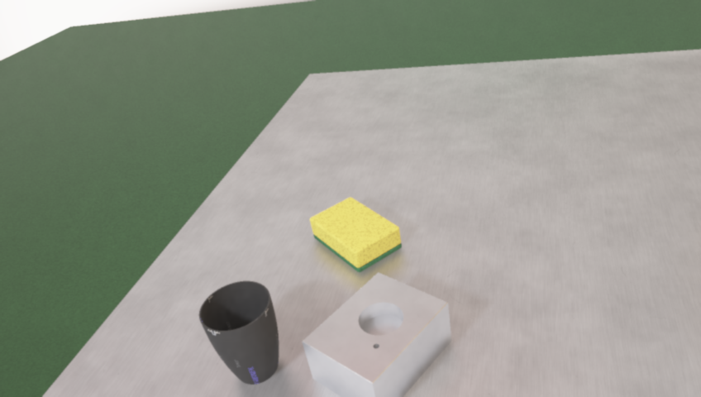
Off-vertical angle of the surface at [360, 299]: 90°
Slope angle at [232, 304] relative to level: 86°
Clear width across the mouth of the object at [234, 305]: 6 cm
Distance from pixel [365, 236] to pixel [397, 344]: 19 cm
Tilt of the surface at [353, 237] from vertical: 90°
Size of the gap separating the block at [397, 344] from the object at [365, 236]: 7 cm
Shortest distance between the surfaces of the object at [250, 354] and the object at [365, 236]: 13 cm
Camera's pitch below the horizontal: 32°
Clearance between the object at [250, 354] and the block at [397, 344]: 3 cm
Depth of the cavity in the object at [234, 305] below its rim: 8 cm
